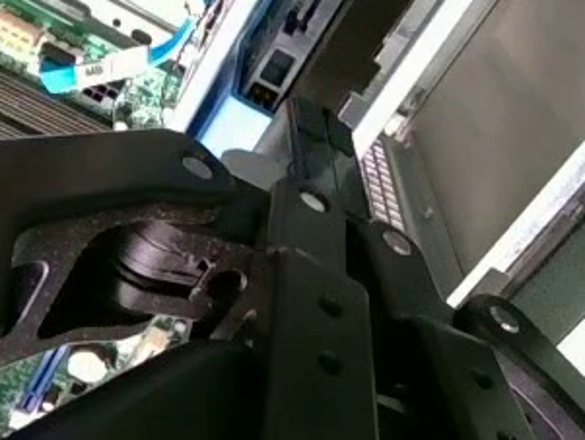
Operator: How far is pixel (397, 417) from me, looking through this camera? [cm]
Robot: 9.4
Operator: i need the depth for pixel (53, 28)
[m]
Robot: 0.301
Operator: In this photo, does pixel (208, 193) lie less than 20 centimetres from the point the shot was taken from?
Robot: Yes.
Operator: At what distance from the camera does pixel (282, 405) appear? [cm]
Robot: 7.5
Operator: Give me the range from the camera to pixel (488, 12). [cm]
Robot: 31.2
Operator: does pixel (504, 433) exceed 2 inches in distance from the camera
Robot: Yes.
